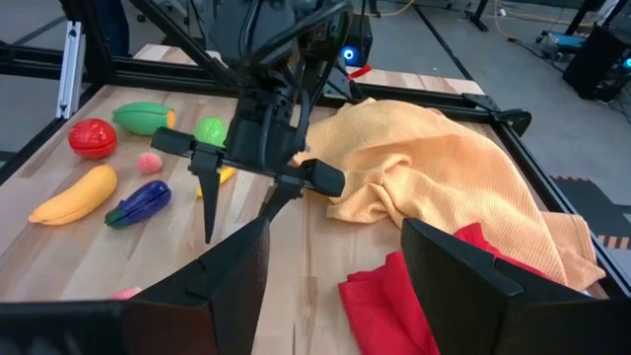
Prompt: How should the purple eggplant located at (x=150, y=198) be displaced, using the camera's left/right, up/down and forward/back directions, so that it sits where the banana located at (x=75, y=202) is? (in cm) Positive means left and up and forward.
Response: (+7.5, -0.3, -1.4)

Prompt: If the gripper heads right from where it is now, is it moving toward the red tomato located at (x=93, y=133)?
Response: No

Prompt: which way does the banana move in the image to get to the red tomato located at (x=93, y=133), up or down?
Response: up

